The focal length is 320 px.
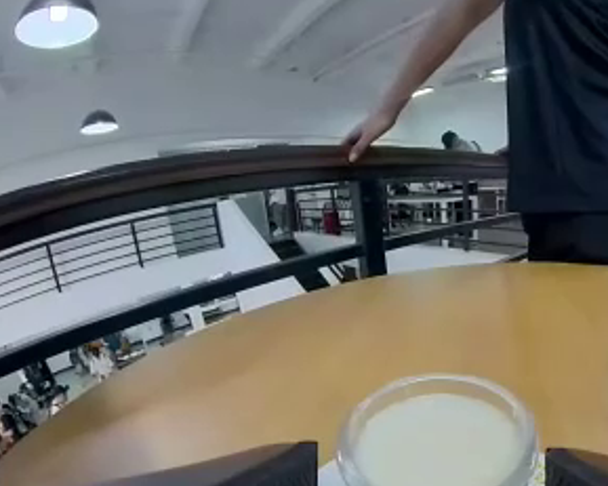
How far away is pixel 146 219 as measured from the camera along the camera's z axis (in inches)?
245.84

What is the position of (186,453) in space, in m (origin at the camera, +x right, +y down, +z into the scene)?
(-0.091, 0.137, 0.201)

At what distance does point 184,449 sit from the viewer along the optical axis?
0.205 metres

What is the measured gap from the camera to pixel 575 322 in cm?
23.9

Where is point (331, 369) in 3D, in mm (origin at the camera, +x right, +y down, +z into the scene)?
(20, 110, 271)

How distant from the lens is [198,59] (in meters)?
6.001

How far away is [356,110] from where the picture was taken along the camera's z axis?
291.24 inches

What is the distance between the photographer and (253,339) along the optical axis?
36.8 cm

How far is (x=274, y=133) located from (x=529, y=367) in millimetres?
7128

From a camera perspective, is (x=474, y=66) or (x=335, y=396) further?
(x=474, y=66)

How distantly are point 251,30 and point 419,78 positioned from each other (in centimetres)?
567.3

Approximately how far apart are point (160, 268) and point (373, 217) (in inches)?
257.24

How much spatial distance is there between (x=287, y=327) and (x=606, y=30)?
0.714 meters

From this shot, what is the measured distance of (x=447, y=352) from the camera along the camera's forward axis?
253mm

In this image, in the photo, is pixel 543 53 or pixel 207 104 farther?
pixel 207 104

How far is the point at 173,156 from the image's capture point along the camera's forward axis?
566 mm

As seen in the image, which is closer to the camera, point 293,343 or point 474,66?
point 293,343

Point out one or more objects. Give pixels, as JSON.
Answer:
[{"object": "cup", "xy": [436, 478]}]
